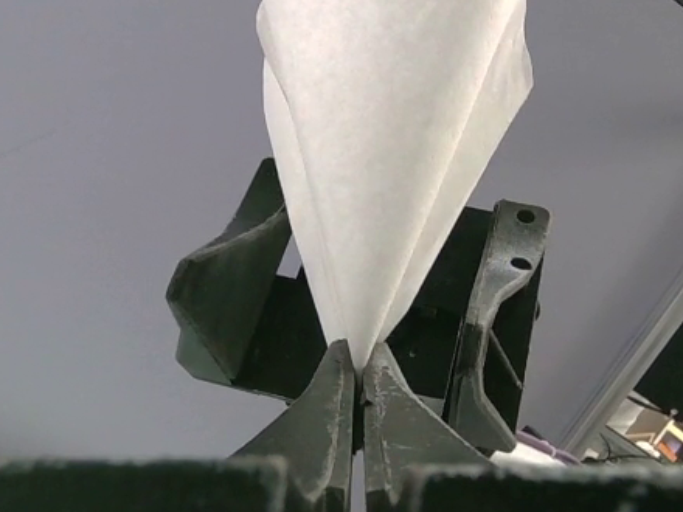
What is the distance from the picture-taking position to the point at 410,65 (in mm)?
134

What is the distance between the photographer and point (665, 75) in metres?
0.74

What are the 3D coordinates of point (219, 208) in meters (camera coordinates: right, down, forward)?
(-0.147, -0.057, 0.745)

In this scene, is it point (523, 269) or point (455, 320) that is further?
point (455, 320)

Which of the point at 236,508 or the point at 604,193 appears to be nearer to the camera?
the point at 236,508

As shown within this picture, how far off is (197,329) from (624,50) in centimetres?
72.2

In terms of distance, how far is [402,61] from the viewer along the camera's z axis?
13.4 cm

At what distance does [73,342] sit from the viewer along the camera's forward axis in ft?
2.53

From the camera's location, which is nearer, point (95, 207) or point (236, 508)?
point (236, 508)

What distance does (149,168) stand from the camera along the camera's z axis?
28.64 inches

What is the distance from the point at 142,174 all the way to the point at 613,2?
0.59 metres

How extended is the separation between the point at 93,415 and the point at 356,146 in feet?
2.54

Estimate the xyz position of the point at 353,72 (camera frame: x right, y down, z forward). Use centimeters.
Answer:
(0.3, -4.0, 13.4)

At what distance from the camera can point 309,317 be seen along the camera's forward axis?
0.812 ft

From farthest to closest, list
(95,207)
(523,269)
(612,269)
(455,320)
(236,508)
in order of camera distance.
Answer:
(612,269)
(95,207)
(455,320)
(523,269)
(236,508)

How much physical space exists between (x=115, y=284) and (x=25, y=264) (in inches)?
4.19

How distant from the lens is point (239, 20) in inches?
27.41

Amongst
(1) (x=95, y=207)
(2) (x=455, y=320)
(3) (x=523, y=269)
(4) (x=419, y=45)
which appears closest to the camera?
(4) (x=419, y=45)

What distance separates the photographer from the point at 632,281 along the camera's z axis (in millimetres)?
804

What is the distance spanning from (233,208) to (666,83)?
55.9 centimetres

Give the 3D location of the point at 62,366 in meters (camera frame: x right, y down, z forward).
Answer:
(-0.354, 0.142, 0.777)

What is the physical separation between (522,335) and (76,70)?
0.64m

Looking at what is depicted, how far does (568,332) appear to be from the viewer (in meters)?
0.81
